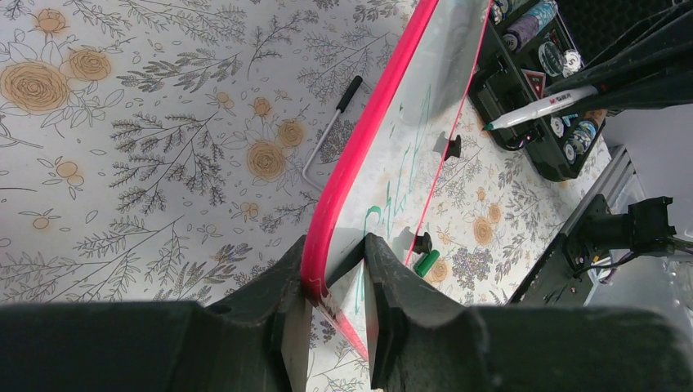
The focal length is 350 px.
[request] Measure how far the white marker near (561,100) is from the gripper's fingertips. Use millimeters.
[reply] 174 millimeters
